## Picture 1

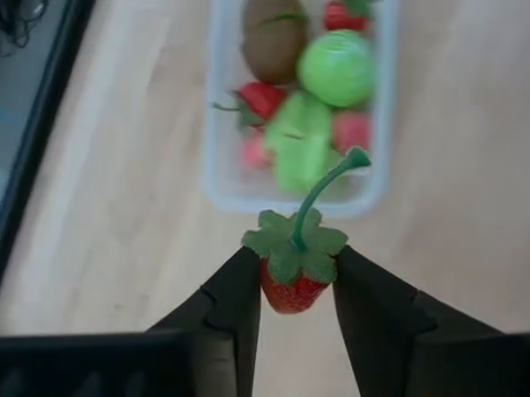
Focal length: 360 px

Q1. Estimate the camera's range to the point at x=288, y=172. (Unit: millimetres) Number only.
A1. 227

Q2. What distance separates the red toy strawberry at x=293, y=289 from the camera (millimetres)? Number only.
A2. 98

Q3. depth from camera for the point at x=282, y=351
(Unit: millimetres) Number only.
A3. 269

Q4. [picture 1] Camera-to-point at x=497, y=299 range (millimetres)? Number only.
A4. 213

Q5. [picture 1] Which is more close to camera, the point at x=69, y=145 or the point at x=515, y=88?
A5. point at x=515, y=88

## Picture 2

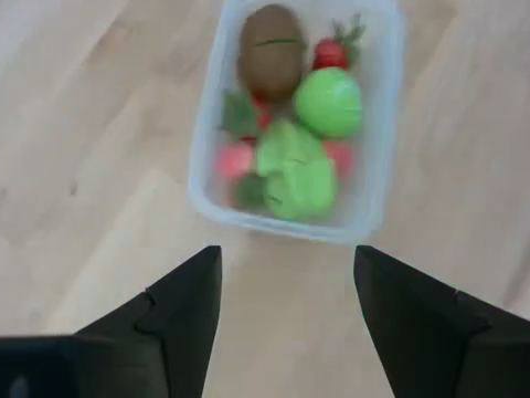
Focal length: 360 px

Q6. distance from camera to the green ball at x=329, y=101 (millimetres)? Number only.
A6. 232

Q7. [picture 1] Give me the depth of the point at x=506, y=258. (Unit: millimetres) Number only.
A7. 213

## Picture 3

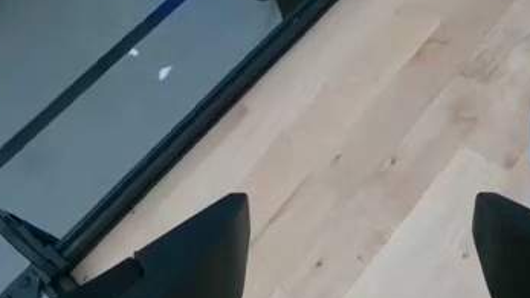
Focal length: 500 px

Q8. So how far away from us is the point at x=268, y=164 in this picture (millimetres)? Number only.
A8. 467

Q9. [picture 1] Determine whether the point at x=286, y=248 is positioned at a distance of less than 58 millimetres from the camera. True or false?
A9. False.

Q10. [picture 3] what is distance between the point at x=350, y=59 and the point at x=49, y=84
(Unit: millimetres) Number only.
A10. 1722

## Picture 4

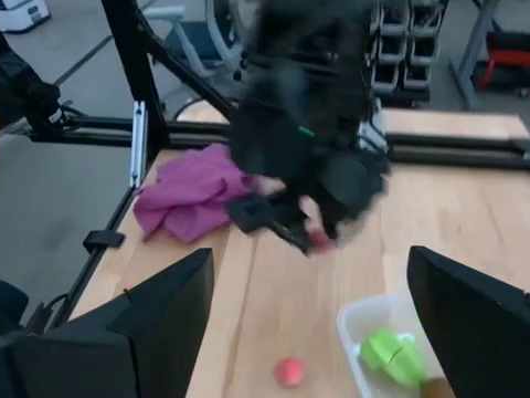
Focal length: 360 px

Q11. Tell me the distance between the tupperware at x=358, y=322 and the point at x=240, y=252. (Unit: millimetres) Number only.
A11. 195

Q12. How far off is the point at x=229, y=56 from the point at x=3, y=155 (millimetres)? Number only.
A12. 1438

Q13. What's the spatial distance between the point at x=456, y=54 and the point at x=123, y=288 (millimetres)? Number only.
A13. 3017

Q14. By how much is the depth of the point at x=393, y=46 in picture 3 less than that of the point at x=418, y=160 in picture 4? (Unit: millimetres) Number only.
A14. 167

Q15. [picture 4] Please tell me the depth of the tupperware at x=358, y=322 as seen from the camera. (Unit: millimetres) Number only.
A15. 454

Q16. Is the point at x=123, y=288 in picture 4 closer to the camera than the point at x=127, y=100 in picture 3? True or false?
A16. True.

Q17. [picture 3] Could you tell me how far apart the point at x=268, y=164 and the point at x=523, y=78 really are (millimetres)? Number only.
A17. 251

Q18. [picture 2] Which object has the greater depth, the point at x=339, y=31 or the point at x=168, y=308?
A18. point at x=339, y=31

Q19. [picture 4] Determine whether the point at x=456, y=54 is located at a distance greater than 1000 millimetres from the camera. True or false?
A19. True.

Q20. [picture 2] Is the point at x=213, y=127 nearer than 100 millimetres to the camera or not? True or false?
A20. False.

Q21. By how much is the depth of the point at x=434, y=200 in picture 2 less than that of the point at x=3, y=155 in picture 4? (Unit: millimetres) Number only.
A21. 1849

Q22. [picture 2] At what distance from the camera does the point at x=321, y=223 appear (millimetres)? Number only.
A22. 263

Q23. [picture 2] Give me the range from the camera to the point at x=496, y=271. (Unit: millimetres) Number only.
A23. 266

